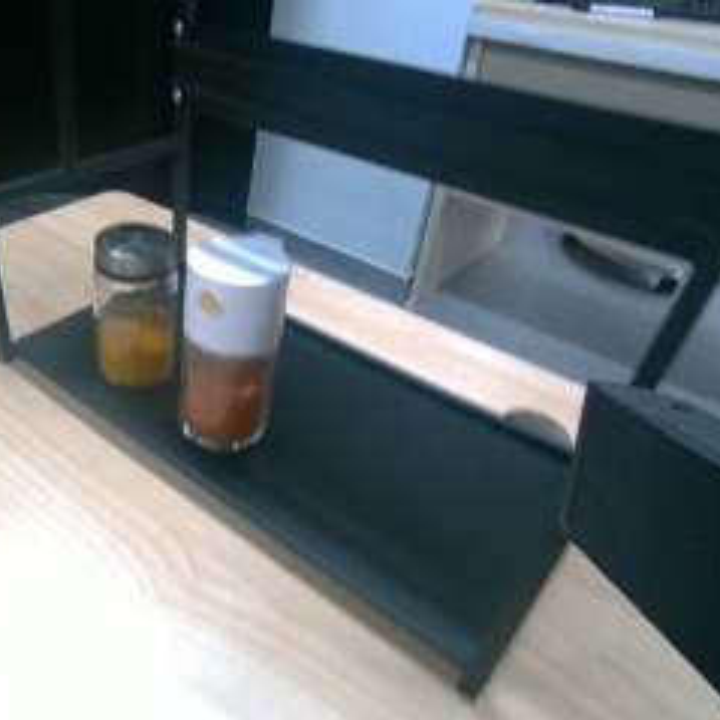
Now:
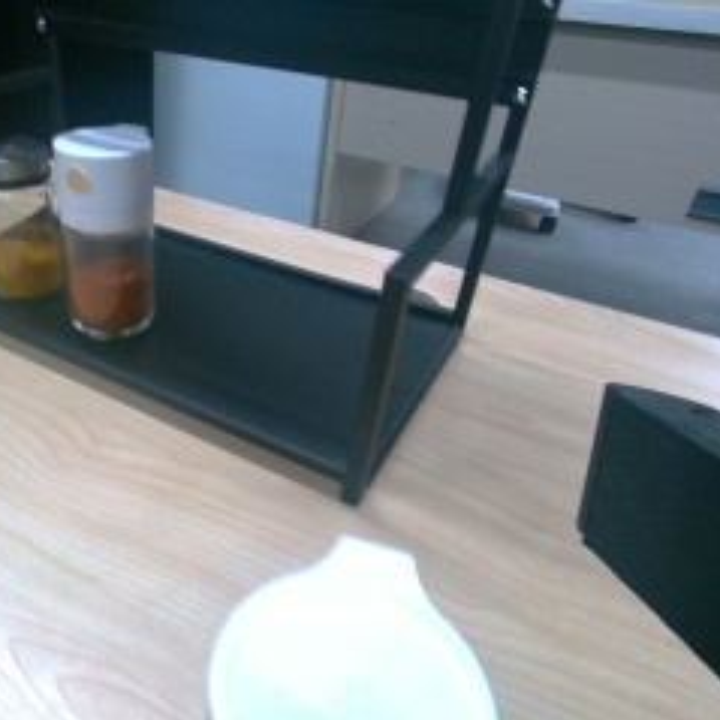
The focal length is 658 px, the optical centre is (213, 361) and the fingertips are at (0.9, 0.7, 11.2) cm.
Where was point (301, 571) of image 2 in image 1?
out of view
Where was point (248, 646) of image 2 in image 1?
out of view
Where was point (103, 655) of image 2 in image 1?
out of view
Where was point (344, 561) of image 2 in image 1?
out of view
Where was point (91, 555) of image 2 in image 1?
[186, 718]
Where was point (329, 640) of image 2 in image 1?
out of view
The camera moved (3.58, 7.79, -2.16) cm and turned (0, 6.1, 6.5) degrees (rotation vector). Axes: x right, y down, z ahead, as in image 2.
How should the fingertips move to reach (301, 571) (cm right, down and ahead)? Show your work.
In image 1: out of view, so can't triangulate
Depth ≈ 16.1 cm
Right of the camera = (x - centre x) × depth / focal length = (301 - 213) × 16.1 / 658 = 2.2 cm
Down from the camera = (y - centre y) × depth / focal length = (571 - 361) × 16.1 / 658 = 5.1 cm
From the fingertips = (right, down, depth) - fingertips = (2.2, 5.1, 16.1) - (0.9, 0.7, 11.2) = (1.3, 4.4, 4.9) cm
If I closed now, would that point be between the fingertips? no
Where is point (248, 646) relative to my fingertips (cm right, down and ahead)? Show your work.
In image 1: out of view, so can't triangulate
Depth ≈ 14.1 cm
Right of the camera = (x - centre x) × depth / focal length = (248 - 213) × 14.1 / 658 = 0.8 cm
Down from the camera = (y - centre y) × depth / focal length = (646 - 361) × 14.1 / 658 = 6.1 cm
From the fingertips = (right, down, depth) - fingertips = (0.8, 6.1, 14.1) - (0.9, 0.7, 11.2) = (-0.1, 5.4, 2.9) cm
If I closed now, would that point be between the fingertips? no
